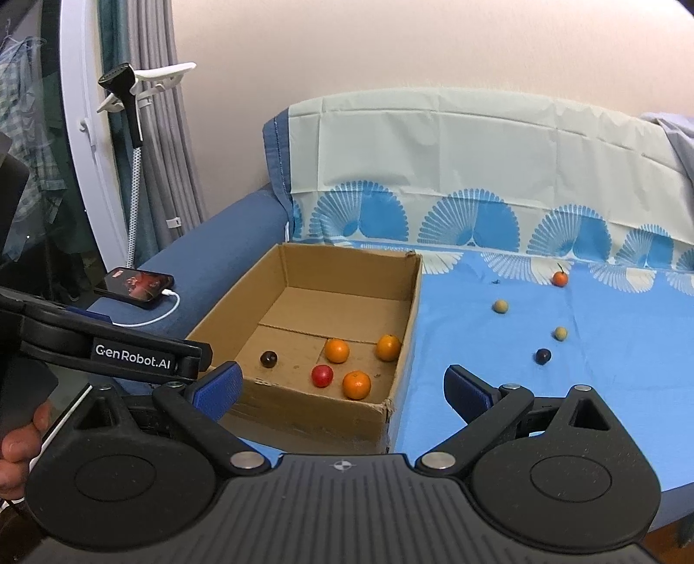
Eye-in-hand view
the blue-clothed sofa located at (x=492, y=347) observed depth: 51.9 centimeters.
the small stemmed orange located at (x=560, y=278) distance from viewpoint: 62.7 centimeters.
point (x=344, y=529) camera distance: 4.0 centimeters.
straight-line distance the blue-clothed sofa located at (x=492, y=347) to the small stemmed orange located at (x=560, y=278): 29.1 centimeters.
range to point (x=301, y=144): 80.2 centimeters.
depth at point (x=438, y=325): 58.8 centimeters.
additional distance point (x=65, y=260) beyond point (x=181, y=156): 51.6 centimeters.
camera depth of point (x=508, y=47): 64.8 centimeters.
